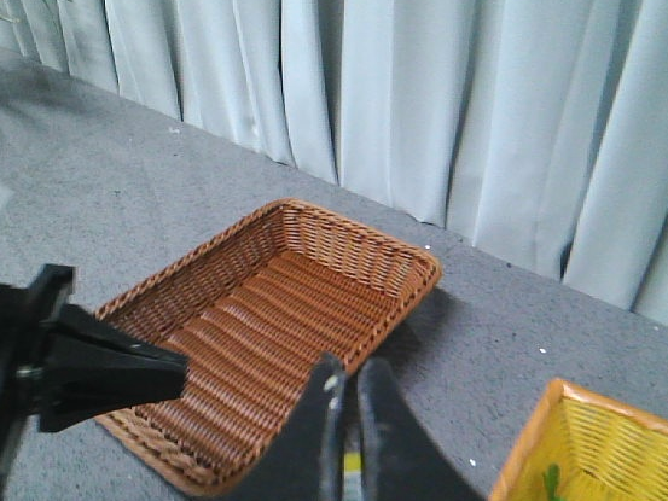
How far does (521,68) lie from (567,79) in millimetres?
43

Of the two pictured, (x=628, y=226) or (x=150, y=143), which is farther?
(x=150, y=143)

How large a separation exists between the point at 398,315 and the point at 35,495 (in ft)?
1.110

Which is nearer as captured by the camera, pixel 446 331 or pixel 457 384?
pixel 457 384

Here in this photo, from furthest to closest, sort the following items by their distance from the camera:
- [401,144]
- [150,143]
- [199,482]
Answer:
1. [150,143]
2. [401,144]
3. [199,482]

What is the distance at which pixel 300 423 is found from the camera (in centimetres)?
8.8

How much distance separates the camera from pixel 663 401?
0.551m

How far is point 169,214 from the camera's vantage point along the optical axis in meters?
0.816

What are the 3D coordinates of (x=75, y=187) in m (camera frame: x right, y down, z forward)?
(-0.377, -0.092, 0.874)

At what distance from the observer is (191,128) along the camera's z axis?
1.015 meters

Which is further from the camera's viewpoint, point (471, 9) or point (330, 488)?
point (471, 9)

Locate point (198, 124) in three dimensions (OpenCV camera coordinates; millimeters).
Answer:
(-232, -216, 1018)

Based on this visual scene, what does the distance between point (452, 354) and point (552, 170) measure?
0.699 feet

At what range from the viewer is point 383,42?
0.666 metres

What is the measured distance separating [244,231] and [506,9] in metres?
0.355

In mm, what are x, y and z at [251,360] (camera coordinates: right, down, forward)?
(-81, 108, 584)

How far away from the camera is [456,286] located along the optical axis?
0.682m

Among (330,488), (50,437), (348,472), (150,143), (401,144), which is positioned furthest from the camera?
(150,143)

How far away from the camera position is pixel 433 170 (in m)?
0.727

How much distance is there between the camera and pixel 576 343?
0.612m

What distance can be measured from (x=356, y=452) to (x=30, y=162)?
97.8cm

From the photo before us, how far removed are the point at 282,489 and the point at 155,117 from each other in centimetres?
106.0

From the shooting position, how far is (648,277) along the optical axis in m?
0.630
